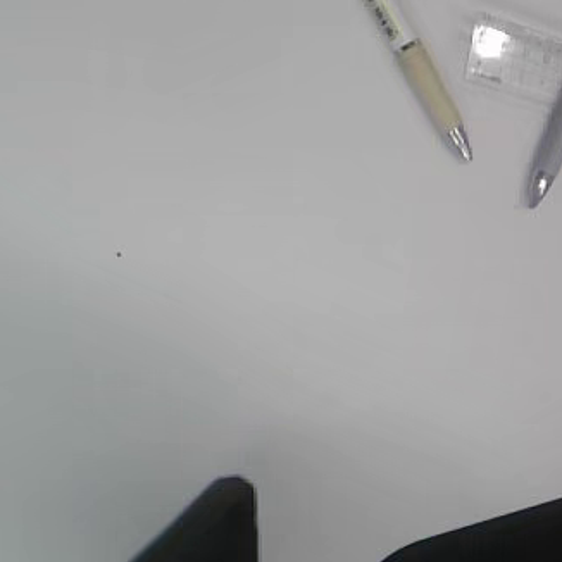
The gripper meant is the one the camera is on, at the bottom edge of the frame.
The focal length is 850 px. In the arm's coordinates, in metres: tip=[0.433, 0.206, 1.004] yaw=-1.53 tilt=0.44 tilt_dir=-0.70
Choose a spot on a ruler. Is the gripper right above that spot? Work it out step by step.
Ruler: pixel (519, 61)
Where the gripper would land: (234, 363)
Error right in the image ≈ 0.124 m
Error up in the image ≈ 0.132 m
Image right, in the arm's axes = (cos(yaw), sin(yaw)) = (cos(-1.53), sin(-1.53)) = (0.041, -0.999)
Image up, in the arm's axes = (-sin(yaw), cos(yaw)) = (0.999, 0.041)
Move = error right * image right + error up * image up = 0.124 * (0.041, -0.999) + 0.132 * (0.999, 0.041) = (0.137, -0.118) m
Goal = tip + move = (0.433, 0.206) + (0.137, -0.118) = (0.570, 0.088) m
Distance to move = sqrt(0.137^2 + (-0.118)^2) = 0.181 m
Lined up (within 0.02 m)? 0.181 >= 0.02, so no
